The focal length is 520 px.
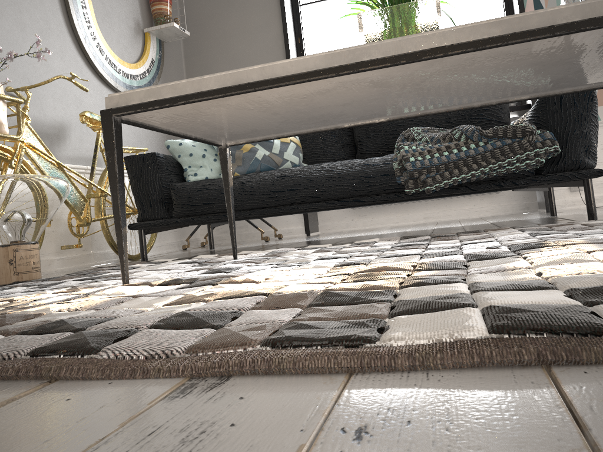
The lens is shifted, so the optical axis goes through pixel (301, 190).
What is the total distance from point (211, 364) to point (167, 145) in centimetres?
251

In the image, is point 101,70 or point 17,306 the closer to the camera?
point 17,306

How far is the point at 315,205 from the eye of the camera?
2461 mm

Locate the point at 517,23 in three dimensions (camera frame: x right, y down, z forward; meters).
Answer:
(0.44, -0.34, 1.06)

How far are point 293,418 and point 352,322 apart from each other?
0.21 meters

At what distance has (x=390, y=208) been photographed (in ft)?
14.2

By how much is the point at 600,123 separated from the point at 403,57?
124 inches

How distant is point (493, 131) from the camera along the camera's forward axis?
2.23m

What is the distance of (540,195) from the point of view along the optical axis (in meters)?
3.86

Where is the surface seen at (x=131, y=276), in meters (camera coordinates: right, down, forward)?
(-0.53, 0.27, 1.61)

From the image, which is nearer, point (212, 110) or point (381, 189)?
point (212, 110)

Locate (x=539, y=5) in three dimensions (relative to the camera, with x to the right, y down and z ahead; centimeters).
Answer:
(173, -134, 379)

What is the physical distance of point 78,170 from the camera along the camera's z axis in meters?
3.07

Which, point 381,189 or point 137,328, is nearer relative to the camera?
point 137,328

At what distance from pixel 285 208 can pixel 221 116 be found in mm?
1063

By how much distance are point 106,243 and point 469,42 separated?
9.05 ft

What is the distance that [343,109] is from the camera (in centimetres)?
158

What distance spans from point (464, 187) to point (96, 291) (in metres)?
1.62

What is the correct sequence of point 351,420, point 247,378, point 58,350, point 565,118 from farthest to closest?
point 565,118 > point 58,350 > point 247,378 > point 351,420

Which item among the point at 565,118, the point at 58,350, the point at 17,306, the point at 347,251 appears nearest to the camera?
the point at 58,350

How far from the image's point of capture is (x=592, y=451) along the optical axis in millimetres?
286

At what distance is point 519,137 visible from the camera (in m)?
2.19

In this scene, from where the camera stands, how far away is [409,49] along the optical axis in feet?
3.67
